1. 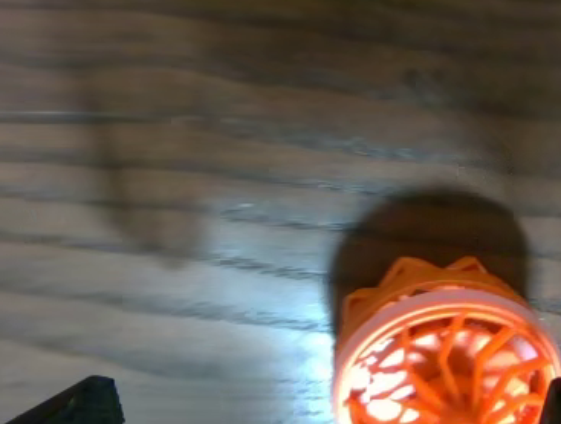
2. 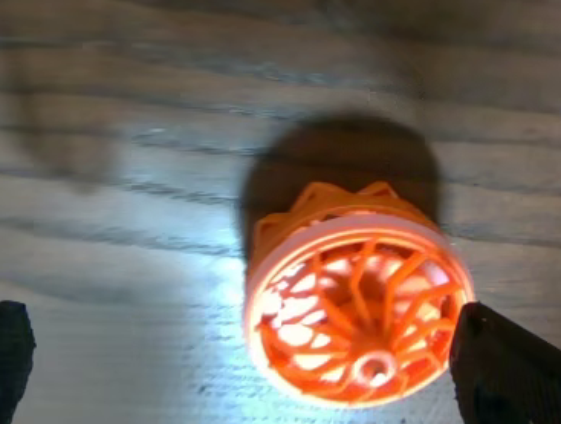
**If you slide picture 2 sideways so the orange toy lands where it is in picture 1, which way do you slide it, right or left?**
Right

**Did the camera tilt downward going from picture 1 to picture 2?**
Yes

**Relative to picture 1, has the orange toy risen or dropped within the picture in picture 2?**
Risen

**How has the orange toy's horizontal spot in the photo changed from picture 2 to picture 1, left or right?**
Right

